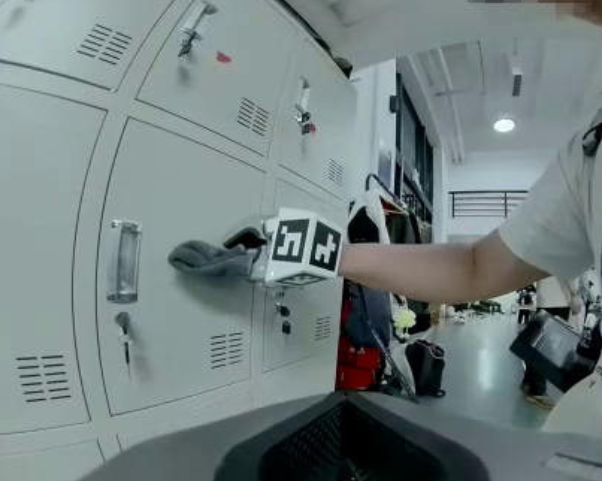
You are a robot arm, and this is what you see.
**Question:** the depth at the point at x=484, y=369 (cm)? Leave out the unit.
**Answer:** 158.9

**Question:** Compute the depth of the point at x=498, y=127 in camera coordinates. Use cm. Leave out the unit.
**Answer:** 417.7

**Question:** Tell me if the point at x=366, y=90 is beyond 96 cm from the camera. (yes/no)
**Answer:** Yes

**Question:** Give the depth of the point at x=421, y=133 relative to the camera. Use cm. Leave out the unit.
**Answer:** 479.2

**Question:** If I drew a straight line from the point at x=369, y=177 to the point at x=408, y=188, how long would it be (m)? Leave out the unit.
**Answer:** 2.808

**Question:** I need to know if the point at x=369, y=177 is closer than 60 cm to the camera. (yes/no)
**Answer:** No

